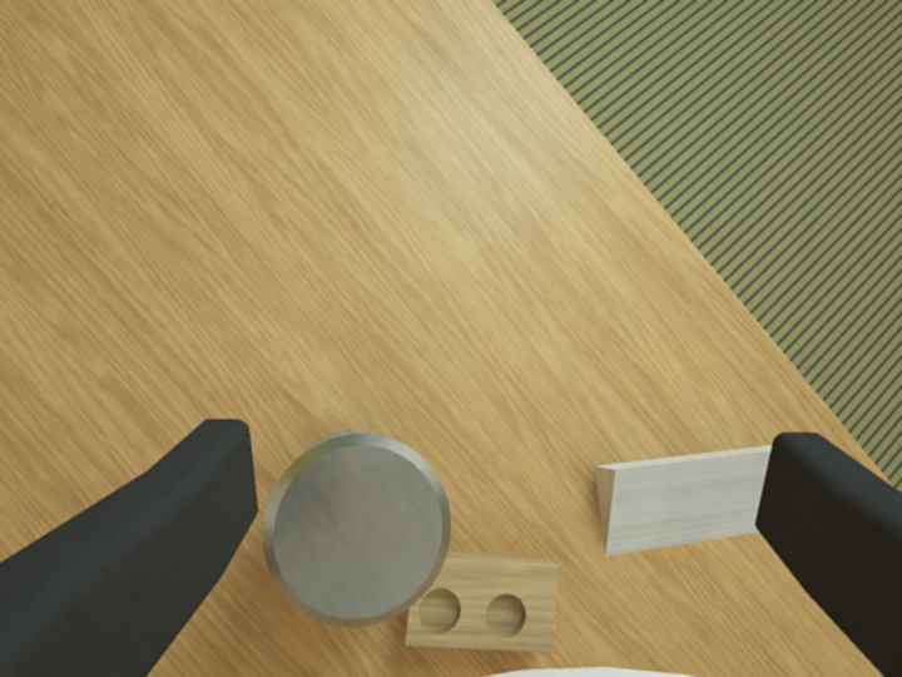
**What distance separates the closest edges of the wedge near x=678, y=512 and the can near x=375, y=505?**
4.4 in

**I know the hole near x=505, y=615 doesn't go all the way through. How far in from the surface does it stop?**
0.3 in

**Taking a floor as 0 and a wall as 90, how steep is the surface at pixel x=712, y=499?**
27 degrees

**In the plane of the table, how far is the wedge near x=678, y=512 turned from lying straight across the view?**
5 degrees

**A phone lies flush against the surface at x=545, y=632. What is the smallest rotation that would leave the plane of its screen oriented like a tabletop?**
0 degrees

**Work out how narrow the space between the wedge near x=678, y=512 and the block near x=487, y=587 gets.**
1.5 in

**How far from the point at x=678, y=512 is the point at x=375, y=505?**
8.6 in

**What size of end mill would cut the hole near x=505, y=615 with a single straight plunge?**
0.9 in

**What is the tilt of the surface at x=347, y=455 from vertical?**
90 degrees

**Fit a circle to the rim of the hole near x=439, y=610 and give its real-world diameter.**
0.9 in

